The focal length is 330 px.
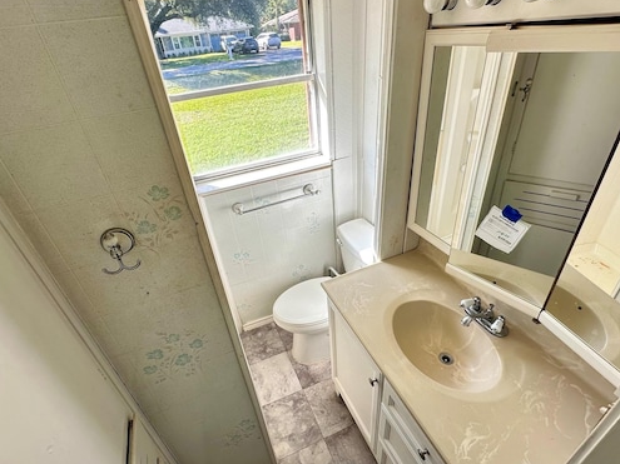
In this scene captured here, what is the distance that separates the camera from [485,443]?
0.83 m

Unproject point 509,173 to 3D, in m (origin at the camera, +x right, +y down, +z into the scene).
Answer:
(0.57, -0.17, 0.97)

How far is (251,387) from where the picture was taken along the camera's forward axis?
45.5 inches

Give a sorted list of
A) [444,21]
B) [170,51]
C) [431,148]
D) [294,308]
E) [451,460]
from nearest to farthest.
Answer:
1. [451,460]
2. [444,21]
3. [431,148]
4. [170,51]
5. [294,308]

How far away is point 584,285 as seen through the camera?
87cm

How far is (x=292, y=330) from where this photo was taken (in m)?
1.85

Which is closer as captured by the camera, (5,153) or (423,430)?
(5,153)

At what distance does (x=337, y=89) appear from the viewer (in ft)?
5.53

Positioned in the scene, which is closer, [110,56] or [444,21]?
[110,56]

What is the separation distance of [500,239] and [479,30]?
0.59 metres

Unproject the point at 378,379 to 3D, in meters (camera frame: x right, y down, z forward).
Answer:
(0.23, 0.50, 1.12)

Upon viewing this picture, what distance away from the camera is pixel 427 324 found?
1.25 metres

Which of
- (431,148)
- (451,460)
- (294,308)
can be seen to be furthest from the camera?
(294,308)

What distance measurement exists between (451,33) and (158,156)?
86 centimetres

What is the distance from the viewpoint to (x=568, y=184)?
84 centimetres

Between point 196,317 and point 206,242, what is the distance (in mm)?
250

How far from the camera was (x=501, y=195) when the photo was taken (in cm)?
101

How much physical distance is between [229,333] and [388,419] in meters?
0.65

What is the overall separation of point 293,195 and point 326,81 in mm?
617

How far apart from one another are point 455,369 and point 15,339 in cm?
120

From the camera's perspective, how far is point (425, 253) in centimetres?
143

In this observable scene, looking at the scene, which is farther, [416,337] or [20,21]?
[416,337]

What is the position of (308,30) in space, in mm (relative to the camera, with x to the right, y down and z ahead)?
(-9, -985, 1620)
